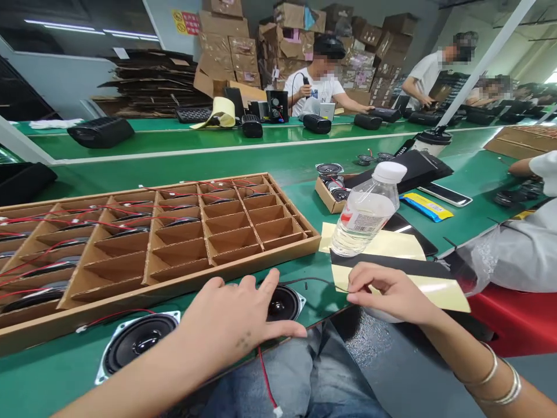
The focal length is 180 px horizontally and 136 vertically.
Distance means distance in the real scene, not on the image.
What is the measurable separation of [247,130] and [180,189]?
2.267 feet

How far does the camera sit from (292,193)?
1.634ft

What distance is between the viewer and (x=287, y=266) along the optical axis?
315mm

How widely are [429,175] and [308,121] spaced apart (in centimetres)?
100.7

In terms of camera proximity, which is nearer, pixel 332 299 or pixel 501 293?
pixel 332 299

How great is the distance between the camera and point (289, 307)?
9.31 inches

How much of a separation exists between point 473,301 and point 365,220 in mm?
661

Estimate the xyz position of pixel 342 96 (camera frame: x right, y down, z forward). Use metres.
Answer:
(0.563, -1.296, 1.507)

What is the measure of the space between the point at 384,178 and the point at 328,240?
0.702 feet

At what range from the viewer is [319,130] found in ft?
3.360

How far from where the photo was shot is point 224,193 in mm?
409

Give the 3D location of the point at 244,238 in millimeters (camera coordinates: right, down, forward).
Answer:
(-58, 70, 334)

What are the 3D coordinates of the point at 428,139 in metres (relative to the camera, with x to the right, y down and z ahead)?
(0.419, -0.261, 0.449)

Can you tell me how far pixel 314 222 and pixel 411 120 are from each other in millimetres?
1896

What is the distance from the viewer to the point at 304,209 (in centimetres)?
44.7

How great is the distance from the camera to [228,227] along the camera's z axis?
360mm

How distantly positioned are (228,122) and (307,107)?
2.023 feet

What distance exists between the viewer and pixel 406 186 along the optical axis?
1.156 feet

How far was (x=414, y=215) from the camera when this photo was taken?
16.84 inches
